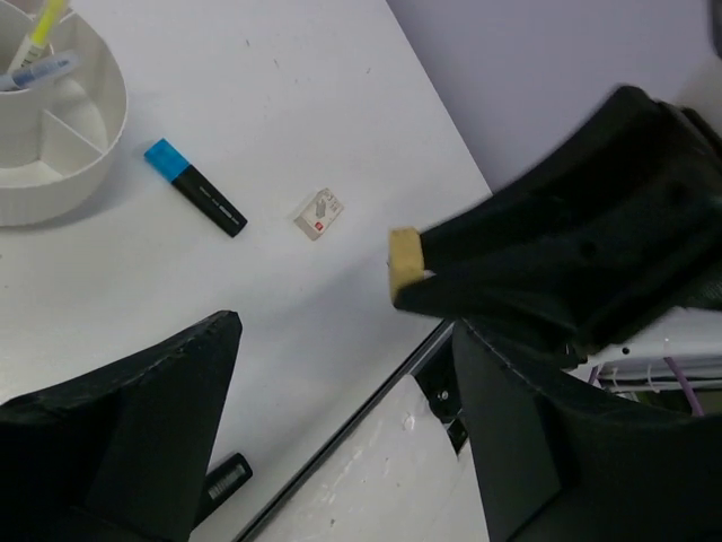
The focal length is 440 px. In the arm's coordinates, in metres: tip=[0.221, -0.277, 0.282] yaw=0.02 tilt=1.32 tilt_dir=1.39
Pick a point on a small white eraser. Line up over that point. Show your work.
Small white eraser: at (324, 208)
Going straight down, the gripper lands at: (149, 392)
Gap right in the picture ~ 0.137 m
Gap up in the picture ~ 0.199 m
Picture right, in the arm's axes = (cos(yaw), sin(yaw)) = (cos(0.02), sin(0.02)) = (1.000, 0.020)
Picture up, in the arm's axes = (-sin(yaw), cos(yaw)) = (-0.020, 1.000)
Move = gap right * picture right + gap up * picture up = 0.137 * (1.000, 0.020) + 0.199 * (-0.020, 1.000) = (0.133, 0.202) m
New position = tip + move = (0.221, -0.277) + (0.133, 0.202) = (0.354, -0.075) m
Length of the move = sqrt(0.133**2 + 0.202**2) = 0.242 m
Lined up before the move (within 0.02 m)? 0.242 >= 0.02, so no
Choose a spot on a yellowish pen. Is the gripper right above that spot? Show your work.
Yellowish pen: at (34, 44)
Going straight down, the gripper lands at: (149, 392)
Gap right in the picture ~ -0.120 m
Gap up in the picture ~ 0.173 m
Picture right, in the arm's axes = (cos(yaw), sin(yaw)) = (cos(0.02), sin(0.02)) = (1.000, 0.020)
Picture up, in the arm's axes = (-sin(yaw), cos(yaw)) = (-0.020, 1.000)
Move = gap right * picture right + gap up * picture up = -0.120 * (1.000, 0.020) + 0.173 * (-0.020, 1.000) = (-0.123, 0.171) m
New position = tip + move = (0.221, -0.277) + (-0.123, 0.171) = (0.098, -0.106) m
Length of the move = sqrt((-0.123)**2 + 0.171**2) = 0.211 m
Lined up (within 0.02 m)? 0.211 >= 0.02, so no
